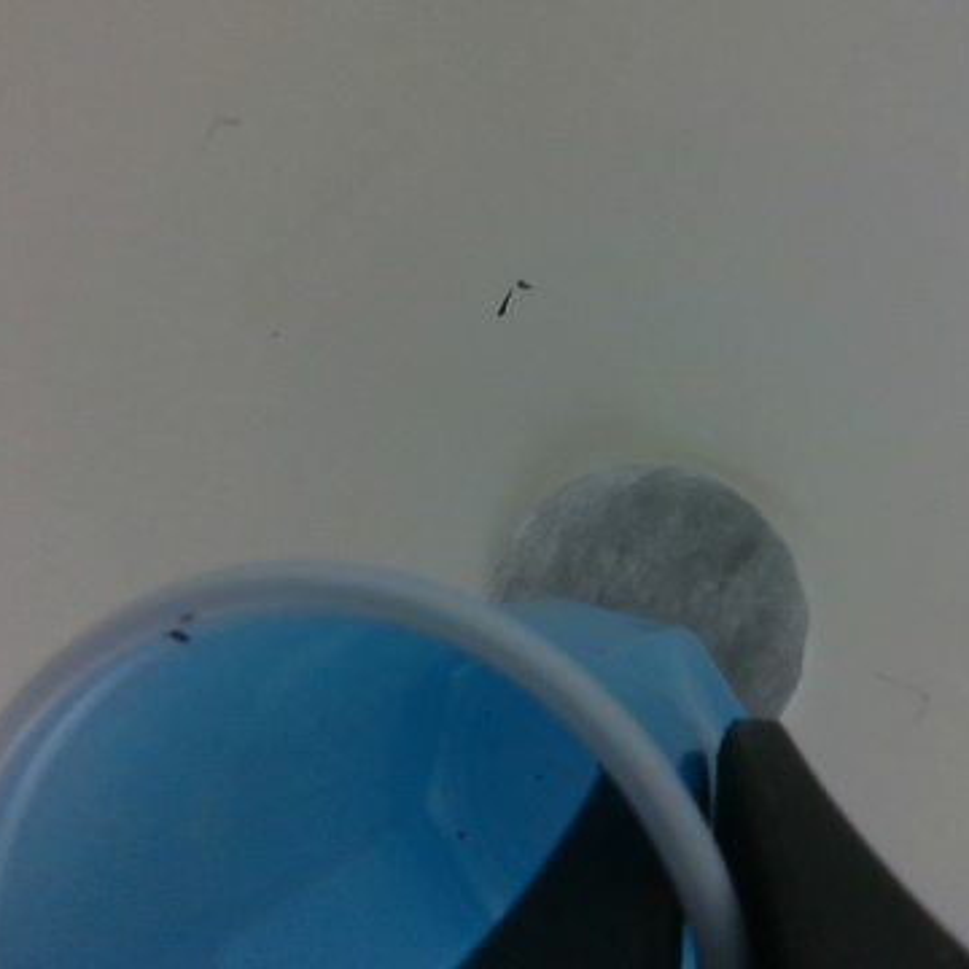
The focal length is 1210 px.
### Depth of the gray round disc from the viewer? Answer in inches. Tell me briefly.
Depth: 13.0 inches.

